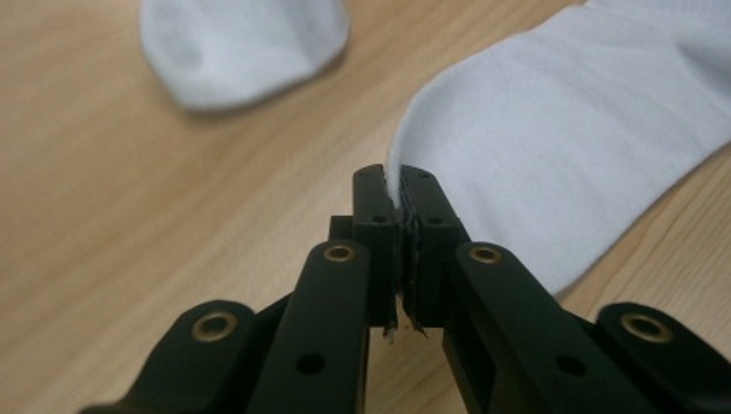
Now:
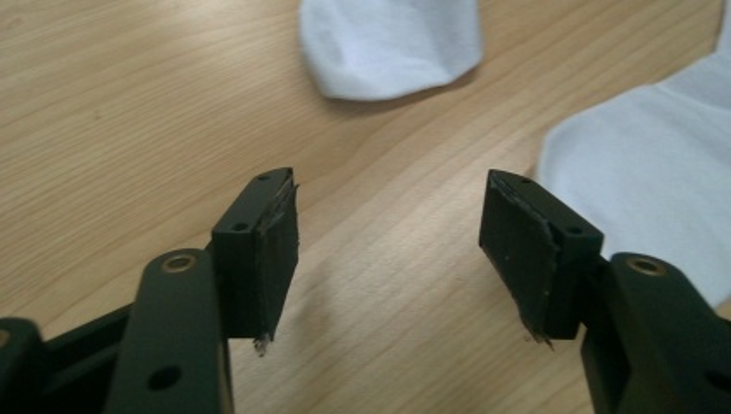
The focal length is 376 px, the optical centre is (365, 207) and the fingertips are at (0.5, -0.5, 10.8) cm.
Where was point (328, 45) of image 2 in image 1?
[176, 46]
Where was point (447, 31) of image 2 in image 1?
[306, 17]
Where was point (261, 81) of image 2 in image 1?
[113, 98]
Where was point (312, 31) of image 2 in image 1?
[155, 35]
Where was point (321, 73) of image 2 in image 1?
[170, 83]
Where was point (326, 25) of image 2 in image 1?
[173, 22]
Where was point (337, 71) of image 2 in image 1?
[188, 78]
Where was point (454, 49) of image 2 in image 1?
[313, 35]
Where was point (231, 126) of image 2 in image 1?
[86, 152]
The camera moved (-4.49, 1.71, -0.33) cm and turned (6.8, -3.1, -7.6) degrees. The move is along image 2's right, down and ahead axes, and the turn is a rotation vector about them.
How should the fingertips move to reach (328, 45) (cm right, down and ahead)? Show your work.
Same point in image 1: (176, 46)
Lens distortion: small
With the camera's turn undone = (176, 46) rotated by (-6.8, 3.1, 7.6) degrees = (227, 79)
Shift in x = 227 − 328 = -101 px
Pixels from centre = 227 − 365 = -138 px
Depth = (focal length × move right − pixels from centre × move ahead) / shift = (376 × (-4.49) − (-138) × (-0.33)) / (-101) = (-1688.24 − 45.54) / (-101) = -1733.78 / (-101) = 17.2 cm
Right of the camera = (x − centre x) × depth / focal length = (328 − 365) × 17.2 / 376 = -1.7 cm
Down from the camera = (y − centre y) × depth / focal length = (45 − 207) × 17.2 / 376 = -7.4 cm
Offset = (right, down, depth) − fingertips = (-1.7, -7.4, 17.2) − (0.5, -0.5, 10.8) = (-2.2, -6.9, 6.4) cm
Between the fingers? no
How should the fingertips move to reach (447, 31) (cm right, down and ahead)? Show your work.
Same point in image 1: (306, 17)
Lens distortion: small
With the camera's turn undone = (306, 17) rotated by (-6.8, 3.1, 7.6) degrees = (350, 66)
Shift in x = 350 − 447 = -97 px
Pixels from centre = 350 − 365 = -15 px
Depth = (focal length × move right − pixels from centre × move ahead) / shift = (376 × (-4.49) − (-15) × (-0.33)) / (-97) = (-1688.24 − 4.95) / (-97) = -1693.19 / (-97) = 17.5 cm
Right of the camera = (x − centre x) × depth / focal length = (447 − 365) × 17.5 / 376 = 3.8 cm
Down from the camera = (y − centre y) × depth / focal length = (31 − 207) × 17.5 / 376 = -8.2 cm
Offset = (right, down, depth) − fingertips = (3.8, -8.2, 17.5) − (0.5, -0.5, 10.8) = (3.3, -7.7, 6.7) cm
Between the fingers? no
